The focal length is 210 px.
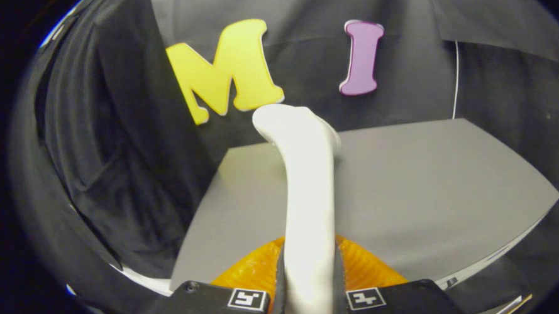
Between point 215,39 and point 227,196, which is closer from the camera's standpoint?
point 227,196

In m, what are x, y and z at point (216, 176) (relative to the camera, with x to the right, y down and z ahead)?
(-0.130, 0.045, 0.408)

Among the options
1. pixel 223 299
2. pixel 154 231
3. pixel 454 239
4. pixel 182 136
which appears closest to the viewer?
pixel 223 299

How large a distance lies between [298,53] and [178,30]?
51.6 centimetres

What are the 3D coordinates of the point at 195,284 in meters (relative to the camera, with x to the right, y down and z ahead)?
(-0.039, 0.061, 0.066)

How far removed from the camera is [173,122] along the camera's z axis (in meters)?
0.290

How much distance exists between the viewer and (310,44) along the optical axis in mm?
613

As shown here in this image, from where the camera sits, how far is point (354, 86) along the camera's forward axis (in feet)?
2.250

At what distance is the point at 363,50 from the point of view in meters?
0.602

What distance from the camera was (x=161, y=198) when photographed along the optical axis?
26.8cm

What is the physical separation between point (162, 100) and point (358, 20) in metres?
0.691

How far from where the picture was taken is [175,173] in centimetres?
29.6

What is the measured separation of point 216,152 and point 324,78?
567 millimetres

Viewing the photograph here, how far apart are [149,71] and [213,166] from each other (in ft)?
0.815

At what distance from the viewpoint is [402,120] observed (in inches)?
28.93

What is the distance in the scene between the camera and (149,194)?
0.249 m

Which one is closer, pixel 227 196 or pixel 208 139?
pixel 227 196
